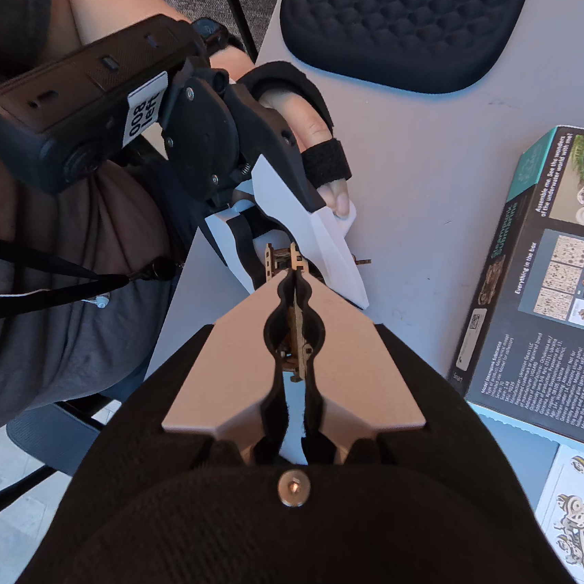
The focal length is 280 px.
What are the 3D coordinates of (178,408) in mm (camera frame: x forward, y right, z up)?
(68, -28, -29)

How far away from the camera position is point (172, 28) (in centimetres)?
14.9

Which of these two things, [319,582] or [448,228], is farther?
[448,228]

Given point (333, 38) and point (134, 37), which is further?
point (333, 38)

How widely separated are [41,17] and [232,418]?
343mm

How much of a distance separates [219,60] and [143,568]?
0.840 feet

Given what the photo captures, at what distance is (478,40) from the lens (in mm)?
201

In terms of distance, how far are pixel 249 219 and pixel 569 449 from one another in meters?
0.29

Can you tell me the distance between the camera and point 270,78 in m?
0.16

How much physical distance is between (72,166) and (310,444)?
24.2 centimetres

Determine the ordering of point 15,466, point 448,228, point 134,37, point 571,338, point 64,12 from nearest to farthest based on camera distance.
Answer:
1. point 134,37
2. point 571,338
3. point 448,228
4. point 64,12
5. point 15,466

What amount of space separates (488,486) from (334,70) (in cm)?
29.4

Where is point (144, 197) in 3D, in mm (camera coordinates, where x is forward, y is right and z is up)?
(375, -196, 125)

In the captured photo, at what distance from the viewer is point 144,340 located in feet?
1.21

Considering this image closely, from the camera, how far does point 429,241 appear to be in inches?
8.72

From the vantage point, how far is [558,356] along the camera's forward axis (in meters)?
0.17

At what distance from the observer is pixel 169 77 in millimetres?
148

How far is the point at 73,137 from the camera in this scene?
115mm

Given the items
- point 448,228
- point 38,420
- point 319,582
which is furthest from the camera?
point 38,420

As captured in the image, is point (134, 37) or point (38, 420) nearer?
point (134, 37)

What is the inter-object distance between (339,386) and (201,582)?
46mm

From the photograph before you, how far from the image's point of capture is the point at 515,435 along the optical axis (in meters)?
0.20

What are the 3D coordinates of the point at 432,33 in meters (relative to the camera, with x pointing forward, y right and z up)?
(0.208, 0.106, 0.194)
